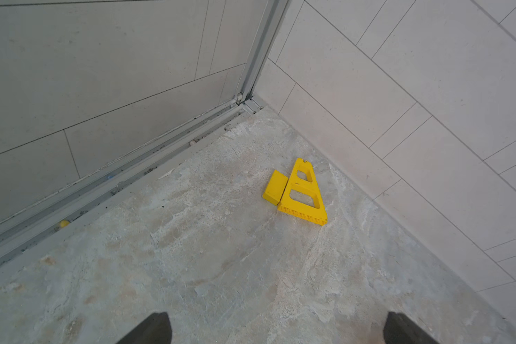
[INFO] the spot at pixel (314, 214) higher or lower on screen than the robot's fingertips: higher
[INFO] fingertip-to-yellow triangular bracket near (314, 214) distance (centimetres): 32.0
